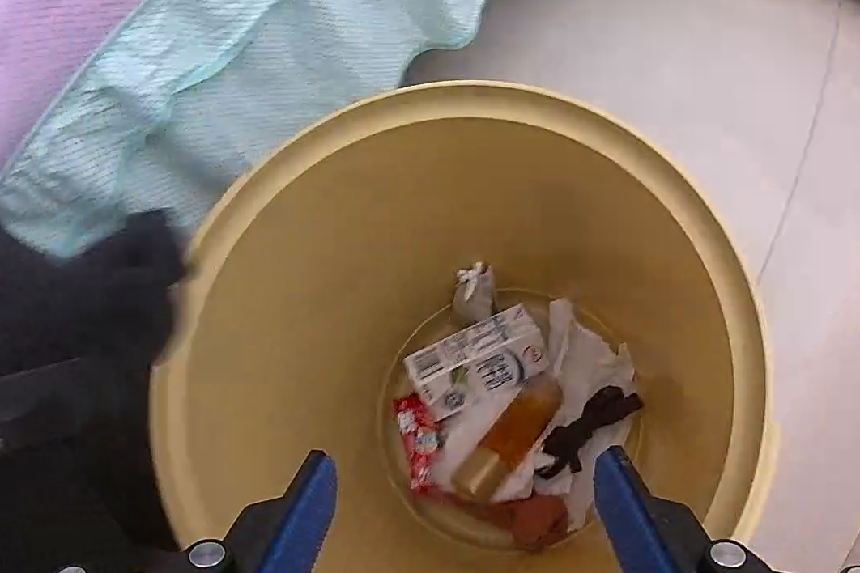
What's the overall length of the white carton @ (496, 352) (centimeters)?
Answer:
11.6 cm.
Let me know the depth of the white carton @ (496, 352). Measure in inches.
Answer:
16.2 in.
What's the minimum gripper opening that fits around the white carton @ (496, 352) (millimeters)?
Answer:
56 mm.
